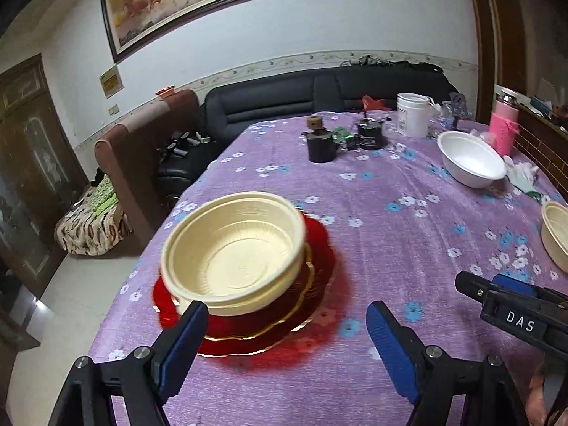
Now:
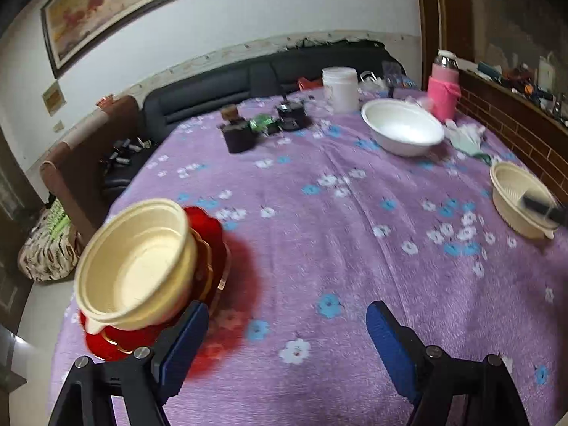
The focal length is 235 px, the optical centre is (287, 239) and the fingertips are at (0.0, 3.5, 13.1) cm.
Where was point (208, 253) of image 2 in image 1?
[308, 252]
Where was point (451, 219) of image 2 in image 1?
[508, 249]
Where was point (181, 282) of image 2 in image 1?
[291, 276]
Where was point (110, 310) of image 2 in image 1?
[198, 292]
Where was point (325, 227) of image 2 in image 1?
[408, 243]
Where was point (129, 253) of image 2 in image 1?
[220, 240]
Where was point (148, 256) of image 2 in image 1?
[243, 246]
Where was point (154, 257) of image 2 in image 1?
[251, 248]
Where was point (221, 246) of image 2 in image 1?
[326, 247]
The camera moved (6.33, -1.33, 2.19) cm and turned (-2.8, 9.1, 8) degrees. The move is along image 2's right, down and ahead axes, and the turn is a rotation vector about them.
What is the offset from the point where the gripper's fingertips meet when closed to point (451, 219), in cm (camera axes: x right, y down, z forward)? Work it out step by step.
Same point in image 1: (508, 249)
Lens distortion: too large to triangulate
Depth by eye ≈ 24.4 cm
Right of the camera ≈ 20.8 cm
Down from the camera ≈ -2.6 cm
From the fingertips = (right, down, depth) − fingertips = (20.8, -2.6, 24.4) − (0.0, 3.5, 13.1) = (20.8, -6.1, 11.3) cm
Would the fingertips close on that exact spot? no
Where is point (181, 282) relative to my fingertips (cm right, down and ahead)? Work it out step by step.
Same point in image 1: (291, 276)
Lens distortion: too large to triangulate
Depth by eye ≈ 17.5 cm
Right of the camera ≈ -8.6 cm
Down from the camera ≈ 3.5 cm
From the fingertips = (right, down, depth) − fingertips = (-8.6, 3.5, 17.5) − (0.0, 3.5, 13.1) = (-8.6, 0.0, 4.4) cm
Would the fingertips close on that exact spot? no
